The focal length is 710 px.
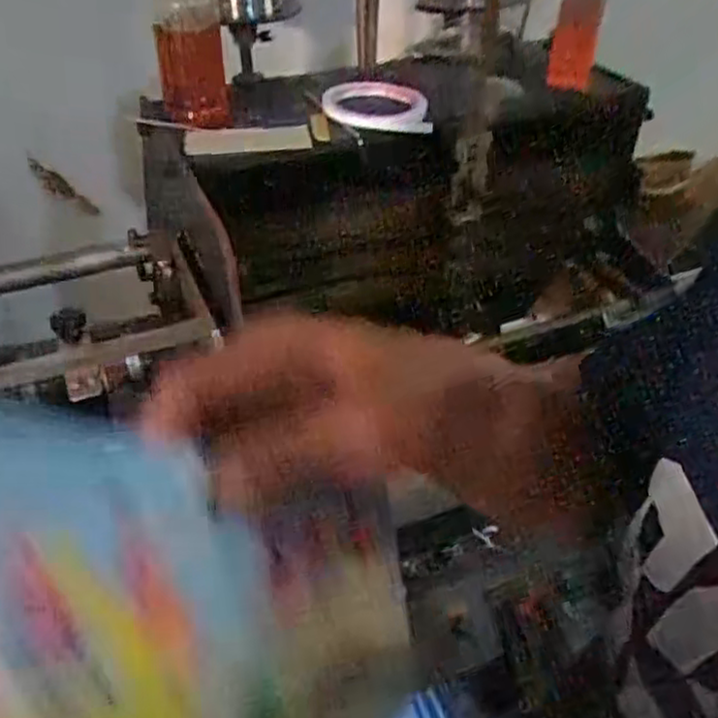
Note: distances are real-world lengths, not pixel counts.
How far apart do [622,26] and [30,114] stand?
28.04 inches

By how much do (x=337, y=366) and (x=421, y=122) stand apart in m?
0.452

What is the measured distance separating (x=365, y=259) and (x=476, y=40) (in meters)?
0.328

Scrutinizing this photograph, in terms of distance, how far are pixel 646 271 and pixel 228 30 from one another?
1.816 ft

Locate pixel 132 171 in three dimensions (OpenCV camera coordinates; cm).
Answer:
(-34.7, -28.6, 107.3)

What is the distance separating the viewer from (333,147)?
0.626 m

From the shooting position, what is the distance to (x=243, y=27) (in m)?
0.732

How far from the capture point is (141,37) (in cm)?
74.1

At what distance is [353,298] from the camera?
0.755 metres

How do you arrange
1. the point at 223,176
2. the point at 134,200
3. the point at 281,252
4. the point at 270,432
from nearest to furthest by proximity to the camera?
the point at 270,432, the point at 223,176, the point at 281,252, the point at 134,200

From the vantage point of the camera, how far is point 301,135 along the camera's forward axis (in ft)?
2.030

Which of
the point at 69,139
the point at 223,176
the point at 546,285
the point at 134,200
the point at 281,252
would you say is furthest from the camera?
the point at 134,200

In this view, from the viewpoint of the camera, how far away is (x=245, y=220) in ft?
2.100

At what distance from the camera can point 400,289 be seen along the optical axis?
0.754m

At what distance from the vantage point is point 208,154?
0.587 m

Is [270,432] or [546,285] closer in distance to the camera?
[270,432]

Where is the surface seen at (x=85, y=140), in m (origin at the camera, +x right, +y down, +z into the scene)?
(-0.379, -0.302, 0.970)

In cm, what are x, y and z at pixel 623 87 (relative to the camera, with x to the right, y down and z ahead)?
(27.4, -28.1, 73.0)

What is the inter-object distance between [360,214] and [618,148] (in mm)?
302

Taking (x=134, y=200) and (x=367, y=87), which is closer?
(x=367, y=87)

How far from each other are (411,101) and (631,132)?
0.836 ft

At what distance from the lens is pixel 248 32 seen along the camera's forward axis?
746 millimetres

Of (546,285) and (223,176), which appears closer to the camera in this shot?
(223,176)
